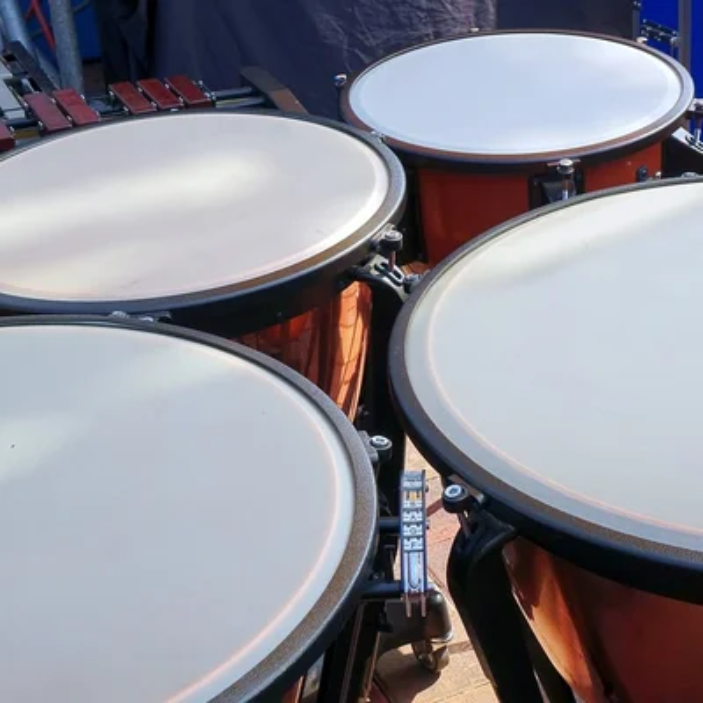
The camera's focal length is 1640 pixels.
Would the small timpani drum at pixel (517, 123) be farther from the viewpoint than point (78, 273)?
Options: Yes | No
Yes
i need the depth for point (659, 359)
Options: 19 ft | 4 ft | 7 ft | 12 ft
7 ft
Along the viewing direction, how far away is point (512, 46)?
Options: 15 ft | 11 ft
11 ft
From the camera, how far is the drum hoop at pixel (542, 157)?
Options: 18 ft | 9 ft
9 ft
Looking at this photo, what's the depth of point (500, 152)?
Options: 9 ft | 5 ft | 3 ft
9 ft
